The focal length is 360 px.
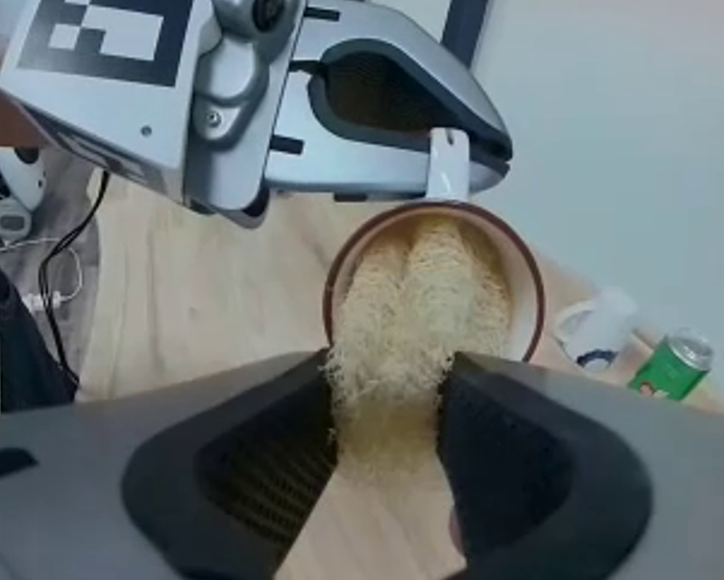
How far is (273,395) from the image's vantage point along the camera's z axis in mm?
87

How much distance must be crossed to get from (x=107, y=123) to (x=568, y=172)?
40.24 inches

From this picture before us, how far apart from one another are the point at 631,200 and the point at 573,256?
0.223m

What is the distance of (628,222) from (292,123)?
922 mm

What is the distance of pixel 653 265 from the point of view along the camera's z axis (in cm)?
72.8

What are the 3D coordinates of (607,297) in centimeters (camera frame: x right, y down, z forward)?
(30.7, 2.5, 41.7)

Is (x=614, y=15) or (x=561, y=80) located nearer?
(x=614, y=15)

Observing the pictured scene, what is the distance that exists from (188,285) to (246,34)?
377 millimetres

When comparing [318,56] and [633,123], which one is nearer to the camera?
[318,56]

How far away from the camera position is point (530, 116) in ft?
2.960

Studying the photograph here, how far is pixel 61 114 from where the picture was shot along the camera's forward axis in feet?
0.275

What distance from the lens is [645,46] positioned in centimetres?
56.8

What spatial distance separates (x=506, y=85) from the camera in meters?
0.936

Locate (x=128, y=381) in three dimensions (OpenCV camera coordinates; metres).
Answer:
(-0.211, 0.093, 0.319)

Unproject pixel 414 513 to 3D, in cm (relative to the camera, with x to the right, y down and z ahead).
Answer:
(4.1, 19.1, 30.4)

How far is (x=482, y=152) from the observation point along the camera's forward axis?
0.139 metres

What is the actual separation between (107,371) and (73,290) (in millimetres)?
1329

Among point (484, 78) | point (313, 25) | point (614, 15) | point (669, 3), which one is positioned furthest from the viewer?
point (484, 78)

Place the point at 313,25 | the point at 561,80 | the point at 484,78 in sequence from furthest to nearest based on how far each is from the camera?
the point at 484,78, the point at 561,80, the point at 313,25

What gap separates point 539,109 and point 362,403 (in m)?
1.056

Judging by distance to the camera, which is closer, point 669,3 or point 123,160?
point 123,160

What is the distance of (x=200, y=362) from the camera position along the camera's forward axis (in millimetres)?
356

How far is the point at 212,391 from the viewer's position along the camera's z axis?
0.278 feet
